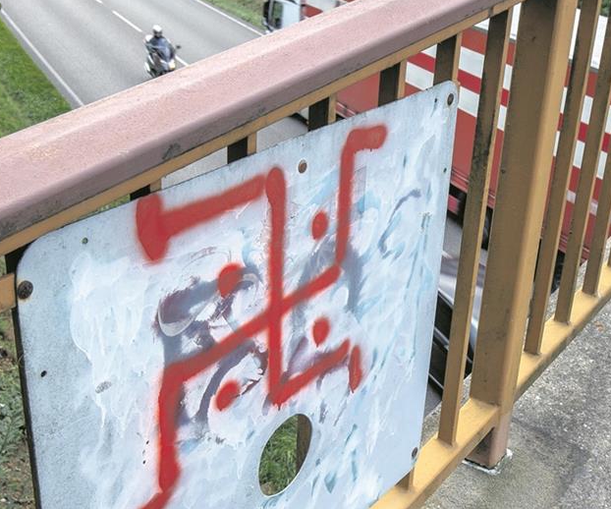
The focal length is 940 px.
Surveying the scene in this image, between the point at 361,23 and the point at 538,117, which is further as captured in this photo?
the point at 538,117

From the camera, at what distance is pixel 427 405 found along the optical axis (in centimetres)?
832

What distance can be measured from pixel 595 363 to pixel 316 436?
1.35 m

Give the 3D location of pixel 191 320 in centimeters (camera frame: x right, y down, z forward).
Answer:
(-13, 7, 105)

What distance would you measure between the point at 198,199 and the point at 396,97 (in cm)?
43

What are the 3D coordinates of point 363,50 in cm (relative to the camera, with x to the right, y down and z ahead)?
(7, -24, 113)

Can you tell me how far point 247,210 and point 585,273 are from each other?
4.90 feet

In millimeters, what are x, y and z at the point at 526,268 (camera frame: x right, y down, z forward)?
(425, 27, 1834)

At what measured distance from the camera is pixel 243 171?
1050mm

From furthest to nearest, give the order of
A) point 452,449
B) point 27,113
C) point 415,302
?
point 27,113 > point 452,449 > point 415,302

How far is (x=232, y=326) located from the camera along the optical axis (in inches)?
43.9

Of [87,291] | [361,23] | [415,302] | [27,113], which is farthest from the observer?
[27,113]

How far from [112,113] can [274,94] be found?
199mm

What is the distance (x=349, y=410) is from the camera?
1.46 m

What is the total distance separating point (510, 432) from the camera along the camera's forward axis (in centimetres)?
227

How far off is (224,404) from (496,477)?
1.15 meters

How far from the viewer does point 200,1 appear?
27.6m

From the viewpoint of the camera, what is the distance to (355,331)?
55.2 inches

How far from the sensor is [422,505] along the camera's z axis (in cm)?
199

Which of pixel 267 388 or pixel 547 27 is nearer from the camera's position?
pixel 267 388

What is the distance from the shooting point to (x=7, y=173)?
780mm

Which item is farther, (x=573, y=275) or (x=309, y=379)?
(x=573, y=275)

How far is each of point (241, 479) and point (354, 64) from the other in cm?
55
